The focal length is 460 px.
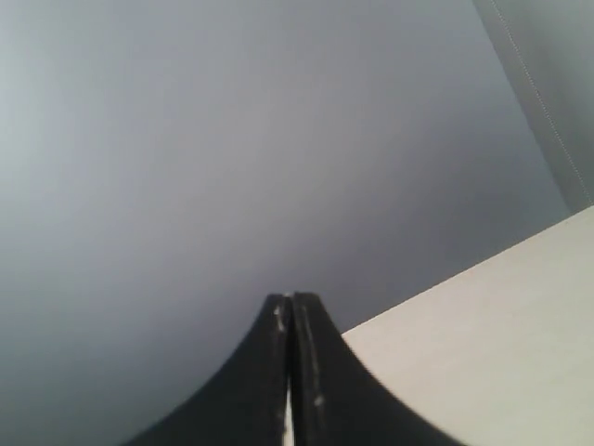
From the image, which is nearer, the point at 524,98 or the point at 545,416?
the point at 545,416

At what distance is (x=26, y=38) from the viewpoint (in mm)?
891

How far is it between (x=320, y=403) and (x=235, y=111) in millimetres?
890

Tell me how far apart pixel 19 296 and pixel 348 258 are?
0.705 meters

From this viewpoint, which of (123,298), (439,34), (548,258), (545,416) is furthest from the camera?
(123,298)

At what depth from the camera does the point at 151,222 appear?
958 mm

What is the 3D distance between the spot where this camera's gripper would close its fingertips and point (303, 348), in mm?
28

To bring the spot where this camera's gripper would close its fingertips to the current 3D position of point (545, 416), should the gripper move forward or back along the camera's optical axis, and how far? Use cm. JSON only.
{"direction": "forward", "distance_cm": 26.2}

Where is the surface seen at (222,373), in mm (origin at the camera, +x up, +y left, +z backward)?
(-29, 13, -79)

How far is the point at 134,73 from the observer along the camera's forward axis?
0.907m

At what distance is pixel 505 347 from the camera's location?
1.596ft

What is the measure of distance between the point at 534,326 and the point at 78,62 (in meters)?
0.890

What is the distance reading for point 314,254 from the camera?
3.213 ft

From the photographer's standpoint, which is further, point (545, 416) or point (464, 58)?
point (464, 58)

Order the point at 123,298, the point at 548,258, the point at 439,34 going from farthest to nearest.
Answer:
the point at 123,298 → the point at 439,34 → the point at 548,258

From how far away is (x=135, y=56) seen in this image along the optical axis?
0.901m

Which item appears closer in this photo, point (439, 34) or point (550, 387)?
point (550, 387)

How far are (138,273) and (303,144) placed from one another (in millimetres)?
445

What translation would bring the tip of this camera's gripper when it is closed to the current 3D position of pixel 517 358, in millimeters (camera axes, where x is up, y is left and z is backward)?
(-122, -223, -343)

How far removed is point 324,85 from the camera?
919mm

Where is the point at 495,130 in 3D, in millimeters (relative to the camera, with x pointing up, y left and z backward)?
(150, -405, -937)

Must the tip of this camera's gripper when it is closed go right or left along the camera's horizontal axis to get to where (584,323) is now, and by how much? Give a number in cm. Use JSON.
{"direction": "right", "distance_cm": 28.6}

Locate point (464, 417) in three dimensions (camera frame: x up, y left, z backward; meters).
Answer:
(-0.197, -0.156, -0.427)

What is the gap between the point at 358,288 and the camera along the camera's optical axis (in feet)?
3.263

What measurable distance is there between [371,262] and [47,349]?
0.730m

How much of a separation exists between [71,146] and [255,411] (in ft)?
3.212

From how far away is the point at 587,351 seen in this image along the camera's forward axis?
1.385ft
